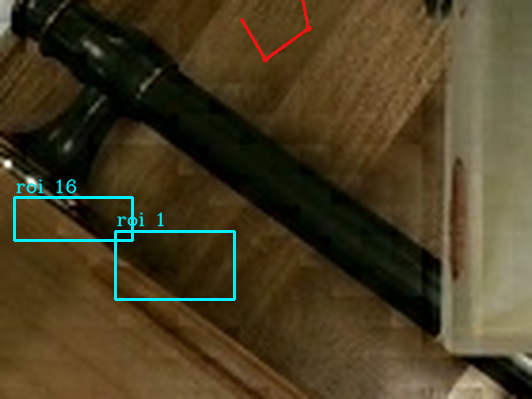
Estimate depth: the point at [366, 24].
Roughly 464 mm
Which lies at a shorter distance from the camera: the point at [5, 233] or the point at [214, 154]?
The point at [214, 154]
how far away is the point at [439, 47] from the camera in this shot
Roughly 459 mm
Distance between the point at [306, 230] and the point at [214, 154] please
Roughly 40 mm
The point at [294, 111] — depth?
Roughly 461 mm
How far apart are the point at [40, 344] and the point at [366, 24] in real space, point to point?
Roughly 177 mm
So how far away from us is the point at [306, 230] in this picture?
Roughly 392 mm
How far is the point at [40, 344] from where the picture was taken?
Roughly 446 mm
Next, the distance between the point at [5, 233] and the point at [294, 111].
Roughly 120 mm
